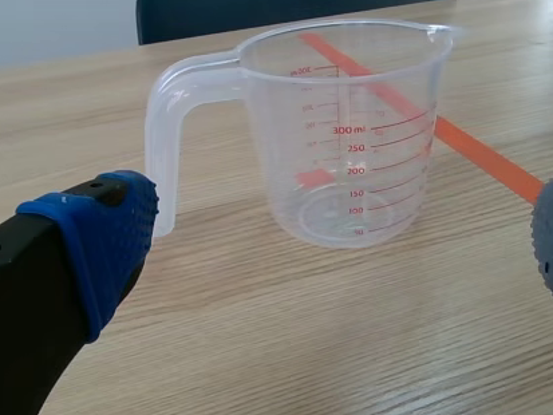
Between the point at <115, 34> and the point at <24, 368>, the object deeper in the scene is the point at <115, 34>.
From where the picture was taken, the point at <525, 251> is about 23 centimeters away.
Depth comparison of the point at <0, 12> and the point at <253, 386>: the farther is the point at <0, 12>.
